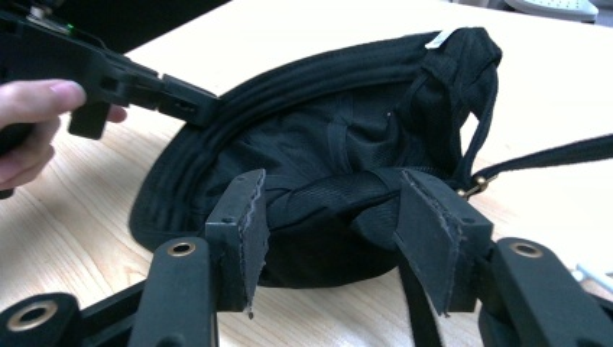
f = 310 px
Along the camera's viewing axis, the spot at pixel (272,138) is 22.7 centimeters out.
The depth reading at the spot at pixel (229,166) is 22.5 centimeters.
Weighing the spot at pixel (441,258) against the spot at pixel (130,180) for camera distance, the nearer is the spot at pixel (441,258).
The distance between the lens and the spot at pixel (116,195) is 23.6 centimeters.
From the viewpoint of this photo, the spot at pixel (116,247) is 20.5 centimeters away.
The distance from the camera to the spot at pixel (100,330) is 6.1 centimeters.
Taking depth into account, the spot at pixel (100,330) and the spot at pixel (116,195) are 20.3 centimeters apart.
